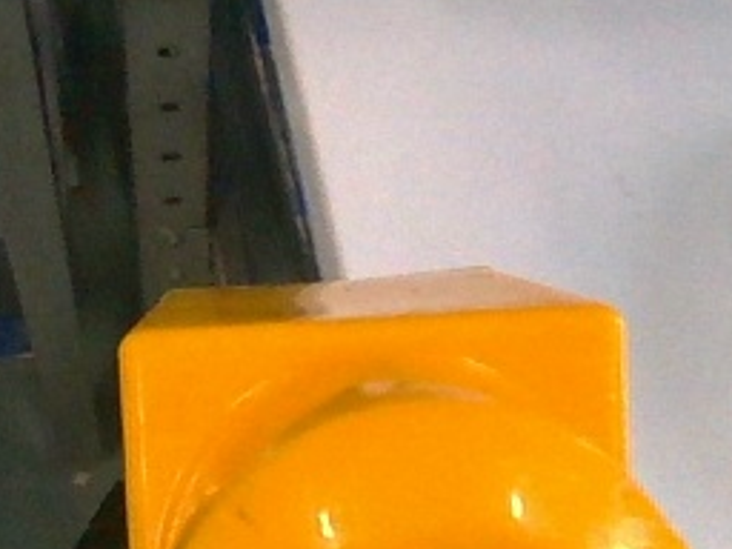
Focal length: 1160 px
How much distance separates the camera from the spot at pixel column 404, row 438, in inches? 2.5 in
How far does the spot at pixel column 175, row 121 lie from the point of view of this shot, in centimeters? 69.2 cm
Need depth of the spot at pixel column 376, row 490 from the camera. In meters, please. 0.062 m
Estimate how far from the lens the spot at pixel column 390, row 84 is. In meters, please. 0.377 m
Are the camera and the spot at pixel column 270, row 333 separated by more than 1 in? yes
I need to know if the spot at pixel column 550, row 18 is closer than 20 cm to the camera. no
